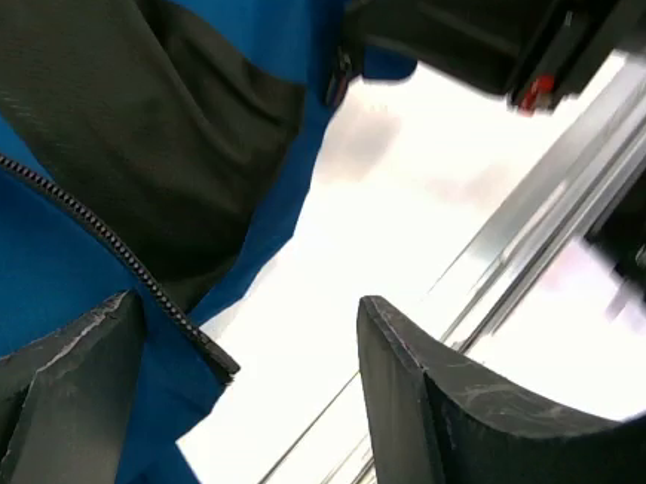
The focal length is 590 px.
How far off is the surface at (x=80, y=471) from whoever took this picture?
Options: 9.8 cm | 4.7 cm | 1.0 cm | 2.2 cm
9.8 cm
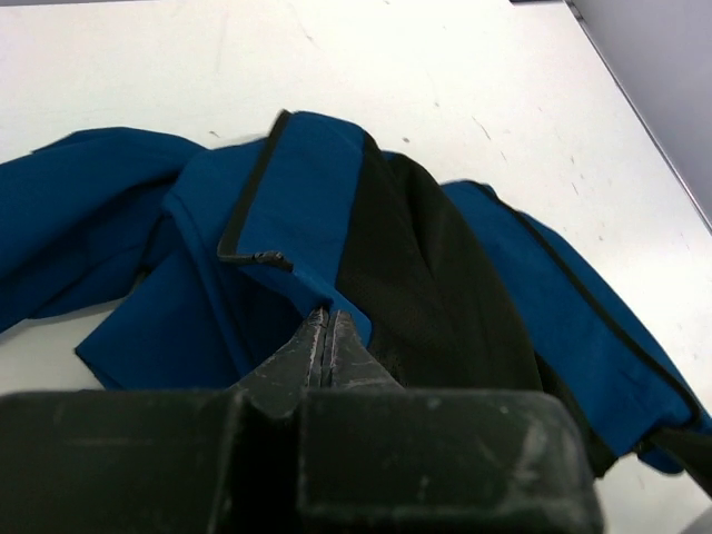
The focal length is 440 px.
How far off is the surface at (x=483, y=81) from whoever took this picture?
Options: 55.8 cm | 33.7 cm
55.8 cm
